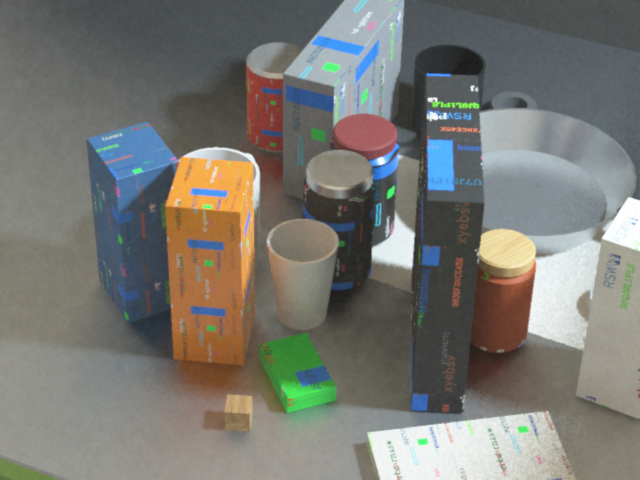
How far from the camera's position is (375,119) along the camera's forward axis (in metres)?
1.681

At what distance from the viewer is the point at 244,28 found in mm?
2075

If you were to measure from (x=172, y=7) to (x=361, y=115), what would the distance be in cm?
52.1

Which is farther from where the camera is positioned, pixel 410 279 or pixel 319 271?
pixel 410 279

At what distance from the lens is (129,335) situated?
1610 millimetres

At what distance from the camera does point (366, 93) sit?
5.874 ft

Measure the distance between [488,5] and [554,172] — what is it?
35.7cm

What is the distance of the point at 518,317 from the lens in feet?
5.137

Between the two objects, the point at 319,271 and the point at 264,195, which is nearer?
the point at 319,271

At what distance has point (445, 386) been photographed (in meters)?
1.508

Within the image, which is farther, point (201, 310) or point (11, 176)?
point (11, 176)

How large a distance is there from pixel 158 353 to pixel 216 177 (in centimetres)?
20.7

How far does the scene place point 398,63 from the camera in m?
1.876

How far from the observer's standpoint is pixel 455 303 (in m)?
1.443

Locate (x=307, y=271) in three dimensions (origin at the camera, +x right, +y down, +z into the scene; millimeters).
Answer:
(-12, 31, 1560)

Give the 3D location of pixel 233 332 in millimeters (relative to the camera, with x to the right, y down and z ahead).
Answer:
(-84, 90, 1551)

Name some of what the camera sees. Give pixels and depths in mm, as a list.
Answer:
- box [446,242]: 1399 mm

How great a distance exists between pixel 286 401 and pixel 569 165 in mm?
514
